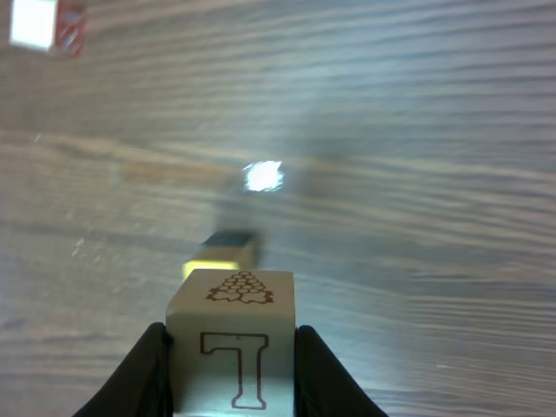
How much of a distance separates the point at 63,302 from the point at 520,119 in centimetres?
36.1

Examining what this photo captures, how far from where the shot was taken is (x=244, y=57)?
0.249m

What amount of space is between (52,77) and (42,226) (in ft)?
0.394

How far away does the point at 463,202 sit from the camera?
25.0 cm

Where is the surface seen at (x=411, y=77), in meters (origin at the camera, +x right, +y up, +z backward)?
(0.082, 0.082, -0.240)

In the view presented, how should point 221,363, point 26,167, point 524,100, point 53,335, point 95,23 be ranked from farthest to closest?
point 53,335 → point 26,167 → point 95,23 → point 524,100 → point 221,363

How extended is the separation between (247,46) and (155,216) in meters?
0.138

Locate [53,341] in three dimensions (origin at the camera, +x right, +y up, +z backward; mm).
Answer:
(-198, -117, -314)

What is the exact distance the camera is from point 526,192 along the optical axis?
245 millimetres

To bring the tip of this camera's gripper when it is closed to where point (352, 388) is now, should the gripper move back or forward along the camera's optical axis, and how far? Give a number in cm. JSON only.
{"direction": "back", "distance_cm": 3.0}

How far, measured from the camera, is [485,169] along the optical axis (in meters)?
0.245

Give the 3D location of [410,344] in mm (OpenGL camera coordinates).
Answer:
(93, -96, -273)

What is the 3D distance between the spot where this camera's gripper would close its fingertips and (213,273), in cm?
2.2

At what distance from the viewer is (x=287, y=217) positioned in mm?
267

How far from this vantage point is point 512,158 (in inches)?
9.53

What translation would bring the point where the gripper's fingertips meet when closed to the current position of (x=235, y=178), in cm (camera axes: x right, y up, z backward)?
(-2.2, 5.5, -17.1)

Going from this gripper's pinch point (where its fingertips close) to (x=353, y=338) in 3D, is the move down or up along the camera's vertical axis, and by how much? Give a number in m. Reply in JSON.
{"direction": "down", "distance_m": 0.060}

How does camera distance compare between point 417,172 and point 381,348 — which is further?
point 381,348

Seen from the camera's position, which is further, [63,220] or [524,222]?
[63,220]

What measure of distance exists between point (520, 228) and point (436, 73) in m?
0.111

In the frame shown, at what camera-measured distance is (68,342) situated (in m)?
0.312

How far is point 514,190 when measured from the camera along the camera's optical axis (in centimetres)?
24.5

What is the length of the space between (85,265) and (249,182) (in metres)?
0.156

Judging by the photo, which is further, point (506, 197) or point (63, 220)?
point (63, 220)

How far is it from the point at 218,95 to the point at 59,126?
0.425 ft

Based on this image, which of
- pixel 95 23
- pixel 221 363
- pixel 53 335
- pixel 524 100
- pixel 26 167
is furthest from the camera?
pixel 53 335

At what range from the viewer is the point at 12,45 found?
0.879 ft
